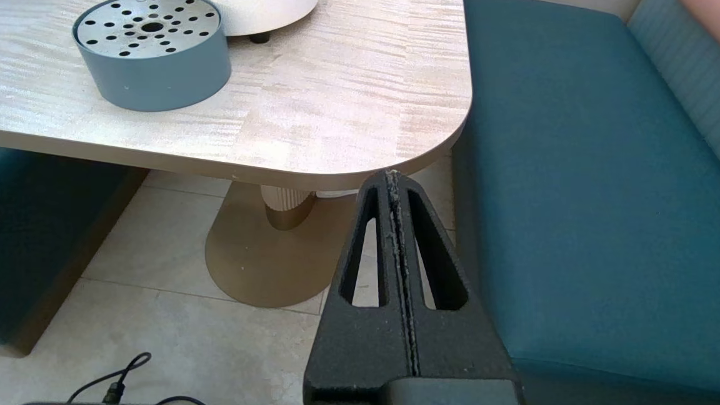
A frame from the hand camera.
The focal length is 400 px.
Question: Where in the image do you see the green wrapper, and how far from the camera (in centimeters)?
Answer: I can't see the green wrapper here.

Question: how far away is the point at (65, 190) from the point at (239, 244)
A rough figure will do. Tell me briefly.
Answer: My estimate is 39 cm.

